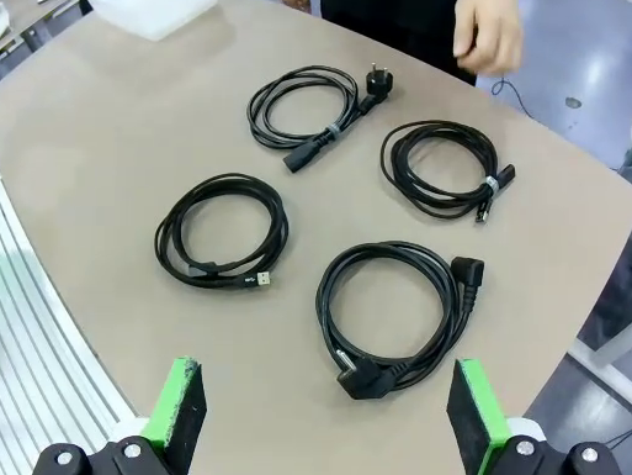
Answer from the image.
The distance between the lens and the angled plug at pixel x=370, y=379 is 37.1 centimetres.
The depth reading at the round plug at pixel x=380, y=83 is 56.9 centimetres.
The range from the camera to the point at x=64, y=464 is 8.0 centimetres.
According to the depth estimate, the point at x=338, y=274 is 45.5 centimetres from the camera.
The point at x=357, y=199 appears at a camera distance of 51.4 centimetres.
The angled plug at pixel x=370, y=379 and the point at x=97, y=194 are 45.3 centimetres apart.
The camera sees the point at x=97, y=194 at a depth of 58.0 centimetres.
